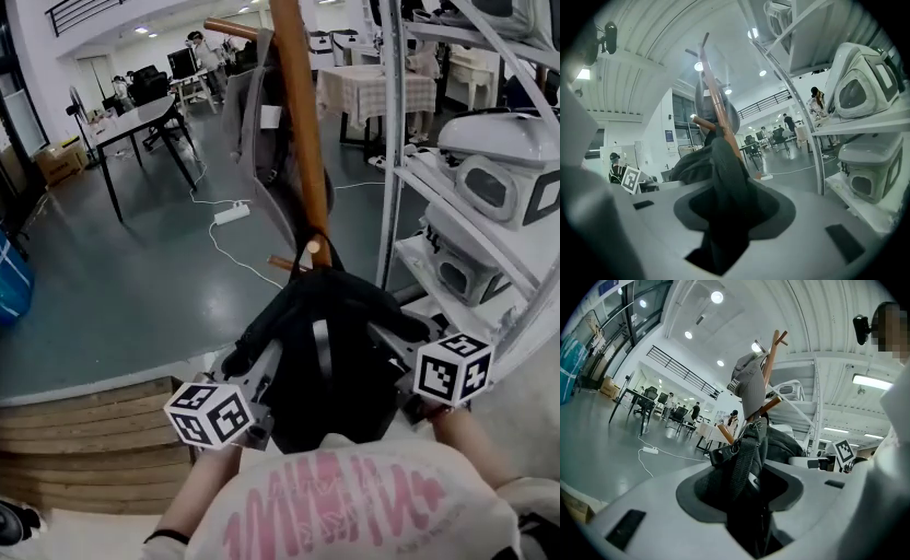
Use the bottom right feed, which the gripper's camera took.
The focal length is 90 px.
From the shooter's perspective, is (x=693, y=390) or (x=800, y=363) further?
(x=693, y=390)

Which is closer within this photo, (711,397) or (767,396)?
(767,396)

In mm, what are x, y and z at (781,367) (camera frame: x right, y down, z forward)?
(450, -515, 693)

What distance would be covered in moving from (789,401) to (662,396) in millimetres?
3373

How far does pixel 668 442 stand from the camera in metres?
1.403

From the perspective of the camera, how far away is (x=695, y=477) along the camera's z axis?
63mm

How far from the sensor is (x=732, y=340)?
8.352ft

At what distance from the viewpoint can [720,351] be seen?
10.394 ft

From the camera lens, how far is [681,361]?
3003 mm

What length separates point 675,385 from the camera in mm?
3279

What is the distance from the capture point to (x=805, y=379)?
0.675 metres

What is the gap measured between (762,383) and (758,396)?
38 mm

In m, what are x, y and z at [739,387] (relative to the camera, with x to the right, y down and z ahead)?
(0.014, -0.093, 0.232)

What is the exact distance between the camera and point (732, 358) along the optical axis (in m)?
3.348

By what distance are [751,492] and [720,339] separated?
4.162 metres

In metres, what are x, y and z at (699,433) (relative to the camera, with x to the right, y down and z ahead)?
(-0.789, 0.293, 1.821)

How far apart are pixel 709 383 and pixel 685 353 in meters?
1.869

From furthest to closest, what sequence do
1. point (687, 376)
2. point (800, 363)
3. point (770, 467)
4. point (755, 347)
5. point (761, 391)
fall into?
point (687, 376)
point (755, 347)
point (800, 363)
point (761, 391)
point (770, 467)

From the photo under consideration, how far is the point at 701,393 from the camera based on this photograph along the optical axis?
3967 millimetres

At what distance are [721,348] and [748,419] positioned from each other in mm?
4161

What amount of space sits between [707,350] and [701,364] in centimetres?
79.6

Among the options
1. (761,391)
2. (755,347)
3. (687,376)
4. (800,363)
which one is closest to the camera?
(761,391)

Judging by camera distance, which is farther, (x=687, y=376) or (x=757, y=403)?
(x=687, y=376)
